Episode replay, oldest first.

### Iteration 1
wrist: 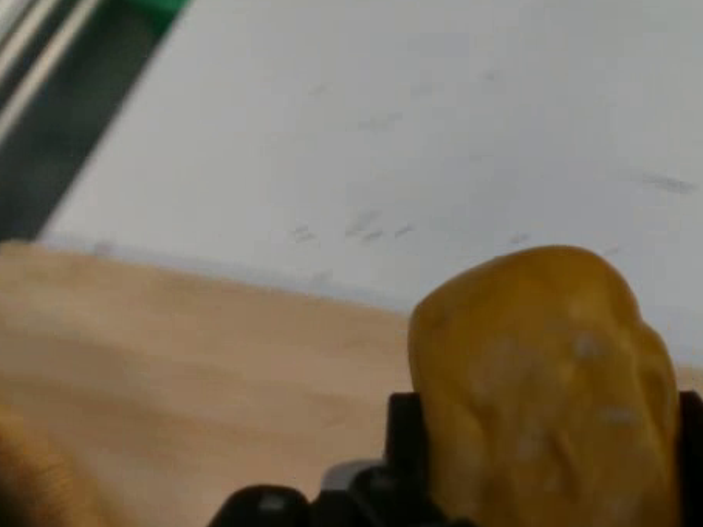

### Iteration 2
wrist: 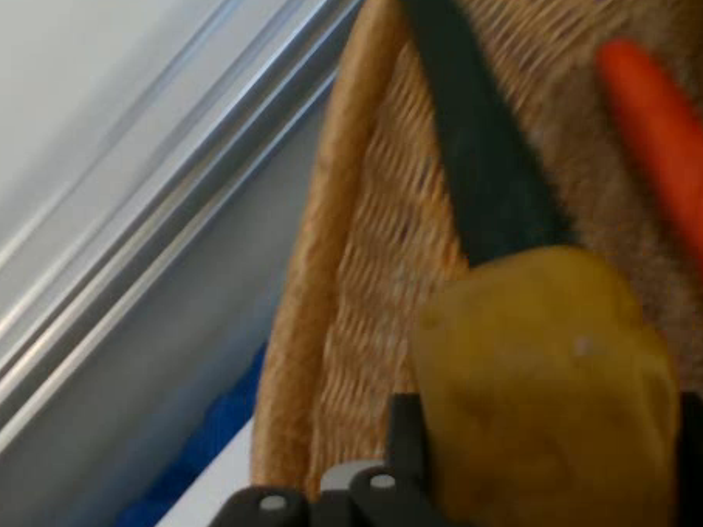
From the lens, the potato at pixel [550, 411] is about 15.2 cm away.
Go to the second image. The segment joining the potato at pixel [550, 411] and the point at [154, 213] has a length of 36.1 cm.
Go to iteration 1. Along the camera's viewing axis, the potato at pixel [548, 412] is 15.5 cm out.
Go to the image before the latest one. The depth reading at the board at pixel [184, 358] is 44.6 cm.
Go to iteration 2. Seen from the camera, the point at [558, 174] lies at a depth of 36.2 cm.
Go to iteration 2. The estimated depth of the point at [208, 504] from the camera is 40.8 cm.
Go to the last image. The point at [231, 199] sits 51.1 cm from the camera.
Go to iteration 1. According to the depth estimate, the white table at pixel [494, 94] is 49.8 cm from the camera.
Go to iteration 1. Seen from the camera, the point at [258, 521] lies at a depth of 12.7 cm.
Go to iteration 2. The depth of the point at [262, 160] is 50.4 cm.
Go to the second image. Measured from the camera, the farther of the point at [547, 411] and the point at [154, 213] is the point at [154, 213].
